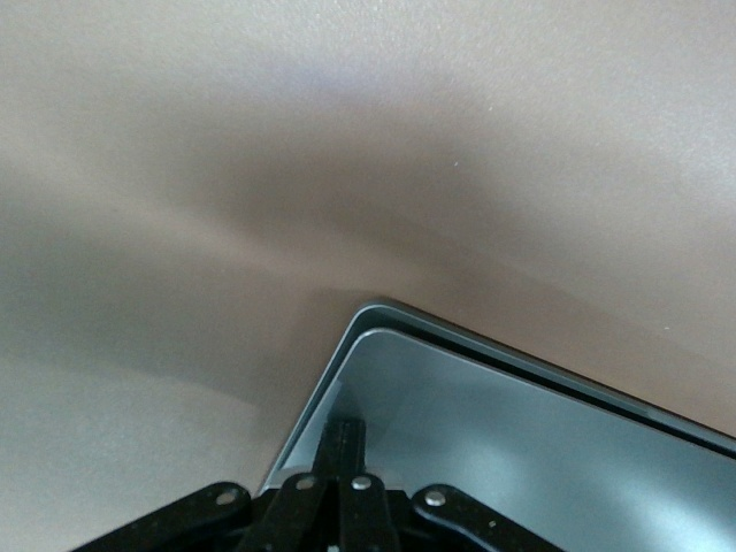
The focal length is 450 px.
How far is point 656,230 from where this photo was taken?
0.492 feet

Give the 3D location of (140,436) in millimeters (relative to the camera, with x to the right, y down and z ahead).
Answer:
(-95, 64, 182)

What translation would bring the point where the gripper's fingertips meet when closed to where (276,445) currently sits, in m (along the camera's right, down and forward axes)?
(-0.030, 0.007, 0.023)

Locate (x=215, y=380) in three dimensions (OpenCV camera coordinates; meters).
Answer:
(-0.060, 0.038, 0.170)

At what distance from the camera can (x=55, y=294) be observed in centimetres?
15.1

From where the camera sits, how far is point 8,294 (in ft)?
0.492

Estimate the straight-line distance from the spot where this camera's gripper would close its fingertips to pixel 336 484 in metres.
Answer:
0.040

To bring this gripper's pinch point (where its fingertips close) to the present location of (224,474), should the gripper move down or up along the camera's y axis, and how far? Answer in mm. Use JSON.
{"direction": "down", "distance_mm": 22}

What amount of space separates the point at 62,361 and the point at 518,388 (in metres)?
0.172

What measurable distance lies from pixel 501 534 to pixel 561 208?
0.324 ft

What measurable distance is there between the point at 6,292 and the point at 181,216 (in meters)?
0.068

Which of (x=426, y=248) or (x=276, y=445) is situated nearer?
(x=426, y=248)

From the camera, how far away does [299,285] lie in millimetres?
153

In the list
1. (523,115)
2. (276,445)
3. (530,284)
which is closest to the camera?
(523,115)

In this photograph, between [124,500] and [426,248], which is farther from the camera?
[124,500]

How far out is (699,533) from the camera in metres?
0.219

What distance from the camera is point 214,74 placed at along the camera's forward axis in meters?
0.122

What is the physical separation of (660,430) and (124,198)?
0.741ft

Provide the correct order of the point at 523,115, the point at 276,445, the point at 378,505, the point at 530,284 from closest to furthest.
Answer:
the point at 378,505 → the point at 523,115 → the point at 530,284 → the point at 276,445

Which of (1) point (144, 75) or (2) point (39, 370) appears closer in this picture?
(1) point (144, 75)

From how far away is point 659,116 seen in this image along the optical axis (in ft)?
0.436

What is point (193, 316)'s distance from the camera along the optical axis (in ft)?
0.515

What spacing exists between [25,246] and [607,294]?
19.9 cm

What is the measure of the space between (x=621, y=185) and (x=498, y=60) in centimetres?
5.8

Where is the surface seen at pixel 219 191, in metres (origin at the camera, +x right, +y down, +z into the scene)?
(-0.047, -0.028, 0.137)

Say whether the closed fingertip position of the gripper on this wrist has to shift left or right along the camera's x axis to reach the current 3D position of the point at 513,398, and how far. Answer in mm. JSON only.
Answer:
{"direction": "right", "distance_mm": 66}

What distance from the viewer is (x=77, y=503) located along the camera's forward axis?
0.649ft
